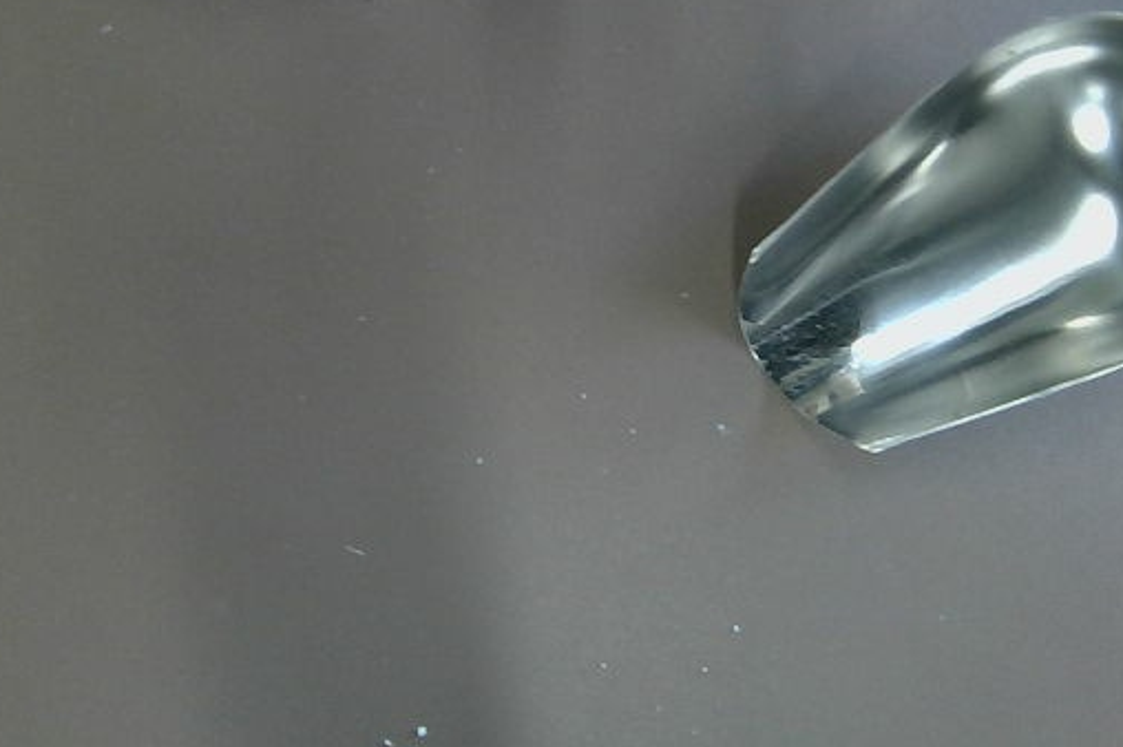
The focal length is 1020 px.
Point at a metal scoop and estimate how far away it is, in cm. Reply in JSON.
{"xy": [1068, 208], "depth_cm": 29.0}
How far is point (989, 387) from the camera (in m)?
0.29
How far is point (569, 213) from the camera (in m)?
0.31
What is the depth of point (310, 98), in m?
0.31
